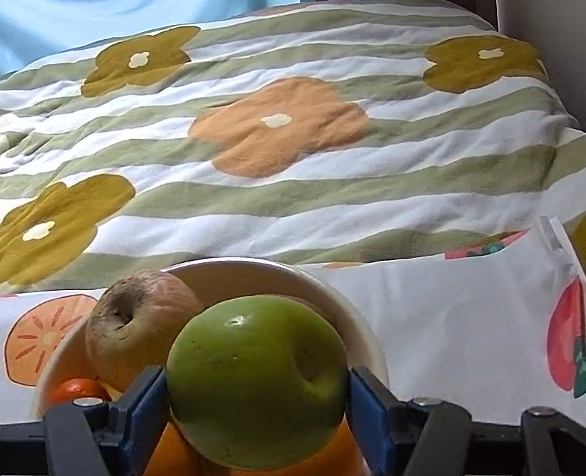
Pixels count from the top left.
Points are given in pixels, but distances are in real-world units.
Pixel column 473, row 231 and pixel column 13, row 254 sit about 64.2 cm from each other.
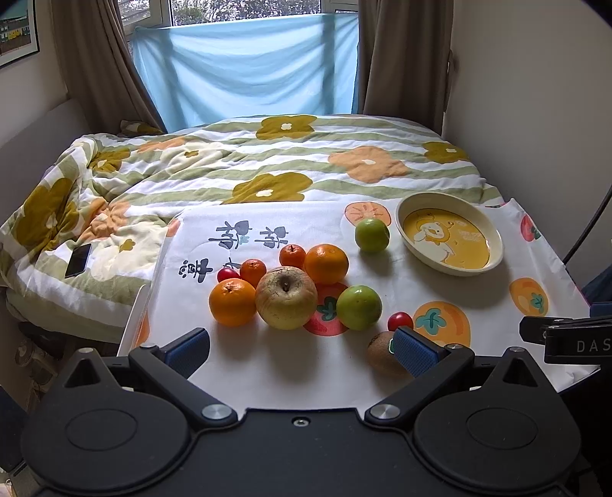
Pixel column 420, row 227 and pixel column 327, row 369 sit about 29.6 cm from each other.
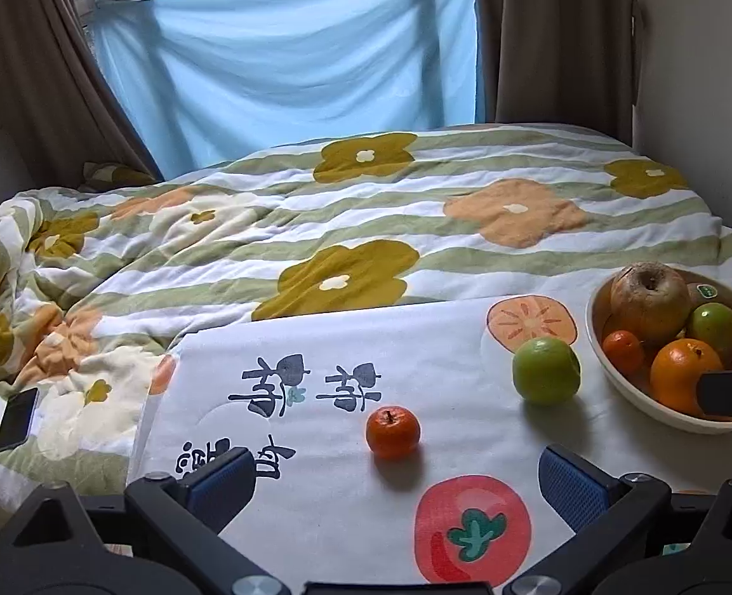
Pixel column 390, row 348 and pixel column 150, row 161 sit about 153.8 cm from each other.
